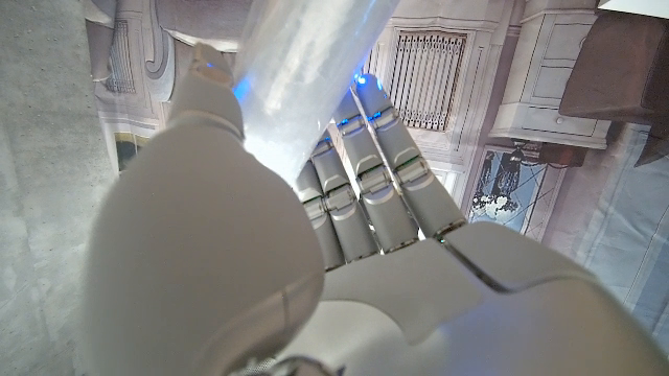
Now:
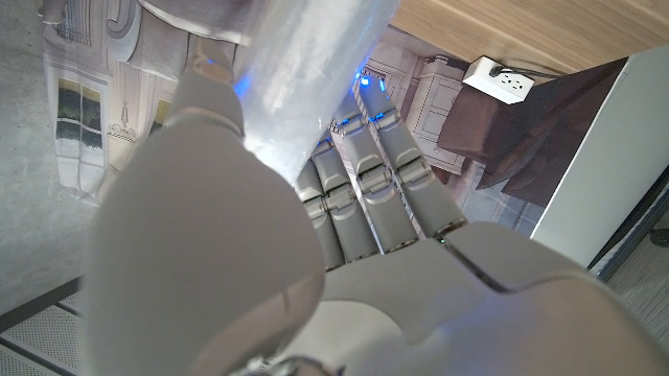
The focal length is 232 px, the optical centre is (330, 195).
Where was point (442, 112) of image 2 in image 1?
[564, 63]
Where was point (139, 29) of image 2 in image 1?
[175, 63]
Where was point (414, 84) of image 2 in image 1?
[513, 34]
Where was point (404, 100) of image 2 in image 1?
[499, 61]
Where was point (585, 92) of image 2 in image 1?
out of view
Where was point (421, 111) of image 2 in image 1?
[529, 69]
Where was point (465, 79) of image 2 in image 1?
[602, 5]
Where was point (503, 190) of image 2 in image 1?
out of view
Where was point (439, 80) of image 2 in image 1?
[555, 19]
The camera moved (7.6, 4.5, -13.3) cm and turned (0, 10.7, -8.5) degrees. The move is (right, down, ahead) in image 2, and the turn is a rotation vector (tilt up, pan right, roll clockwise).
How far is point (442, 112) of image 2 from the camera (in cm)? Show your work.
Same point in image 1: (564, 63)
Lens distortion: small, but non-square pixels can throw off triangulation
Estimated depth: about 67.8 cm
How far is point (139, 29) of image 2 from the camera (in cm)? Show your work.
Same point in image 1: (175, 63)
Lens distortion: small, but non-square pixels can throw off triangulation
Estimated depth: about 73.3 cm
